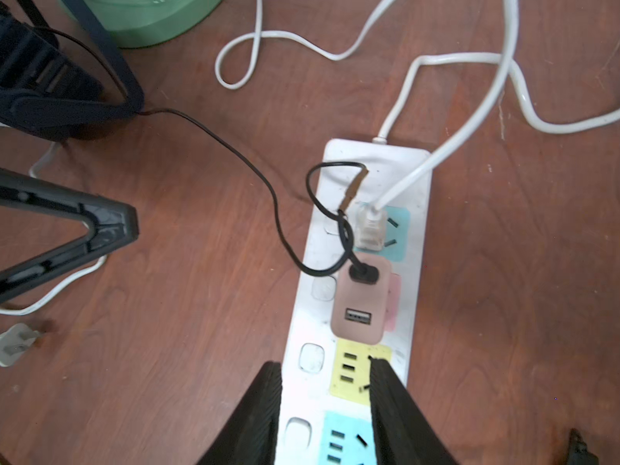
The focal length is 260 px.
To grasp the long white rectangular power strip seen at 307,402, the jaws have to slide left.
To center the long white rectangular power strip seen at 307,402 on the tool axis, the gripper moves 2 centimetres left and 7 centimetres down.
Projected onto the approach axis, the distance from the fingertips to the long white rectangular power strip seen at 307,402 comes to 4 centimetres.
